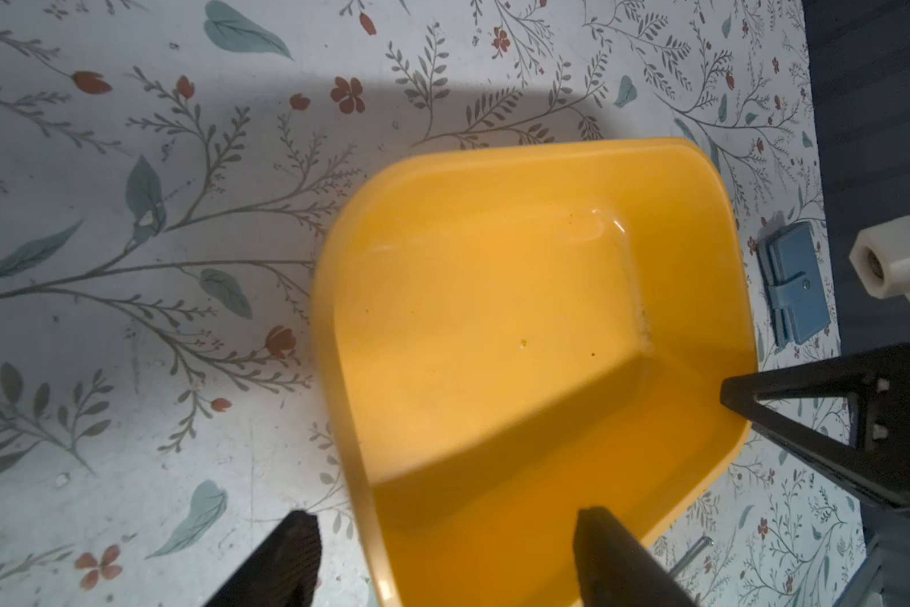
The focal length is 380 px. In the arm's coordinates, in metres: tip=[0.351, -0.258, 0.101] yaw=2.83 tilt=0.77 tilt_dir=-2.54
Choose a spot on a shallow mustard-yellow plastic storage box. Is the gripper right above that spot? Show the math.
Shallow mustard-yellow plastic storage box: at (532, 312)
Where the gripper would land: (344, 454)
Offset right in the picture ≈ 0.103 m
Offset up in the picture ≈ 0.063 m
Picture right, in the arm's axes = (cos(yaw), sin(yaw)) = (cos(2.83), sin(2.83)) = (-0.952, 0.307)
Picture up, in the arm's axes = (-sin(yaw), cos(yaw)) = (-0.307, -0.952)
Move = offset right × picture right + offset up × picture up = 0.103 × (-0.952, 0.307) + 0.063 × (-0.307, -0.952) = (-0.117, -0.028) m
Target = tip + move = (0.351, -0.258) + (-0.117, -0.028) = (0.234, -0.286) m
Length of the move = √((-0.117)² + (-0.028)²) = 0.120 m
Lined up (within 0.02 m)? 0.120 ≥ 0.02, so no
